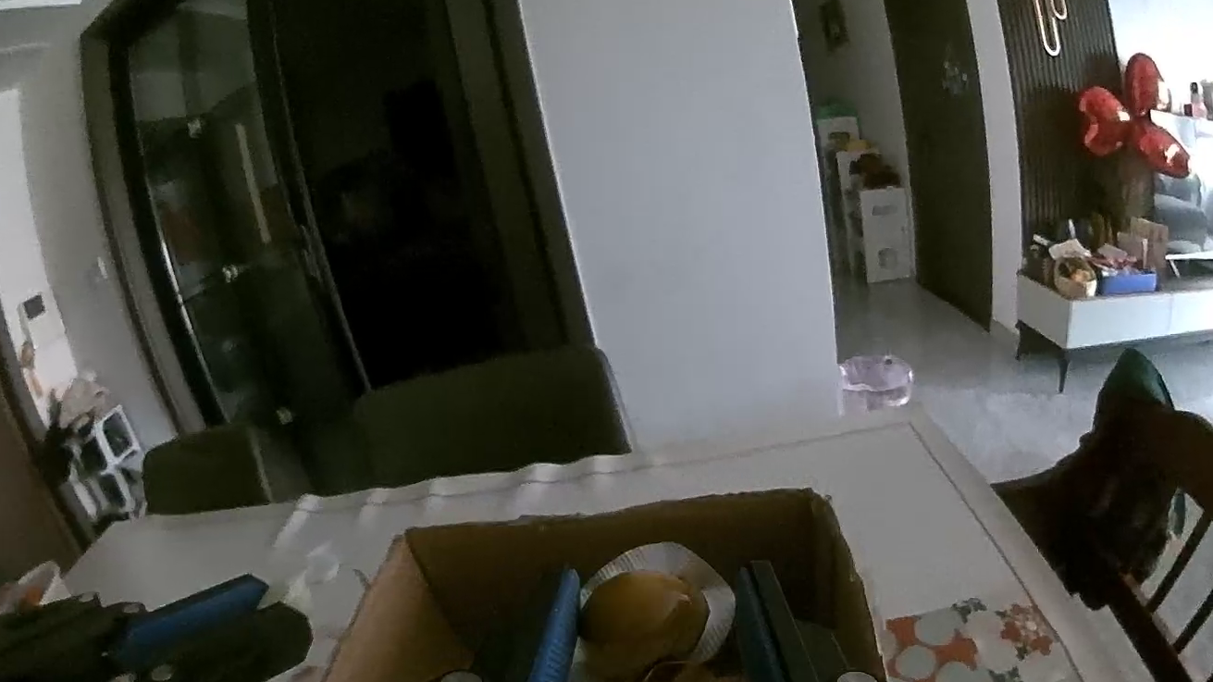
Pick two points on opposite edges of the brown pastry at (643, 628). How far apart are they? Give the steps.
Real size ≈ 2.1 cm
Opposite edges: (618, 574), (659, 662)
Apparent size = √((659 - 618)² + (662 - 574)²) = 97 px
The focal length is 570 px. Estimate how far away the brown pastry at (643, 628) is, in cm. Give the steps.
Depth = focal length × real size / apparent size = 570 × 2.1 / 97 = 12.3 cm
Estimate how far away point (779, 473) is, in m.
0.555
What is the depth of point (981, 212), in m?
2.277
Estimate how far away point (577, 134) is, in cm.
115.4
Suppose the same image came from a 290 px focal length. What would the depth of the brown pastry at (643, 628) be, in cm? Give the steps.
Depth = focal length × real size / apparent size = 290 × 2.1 / 97 = 6.3 cm
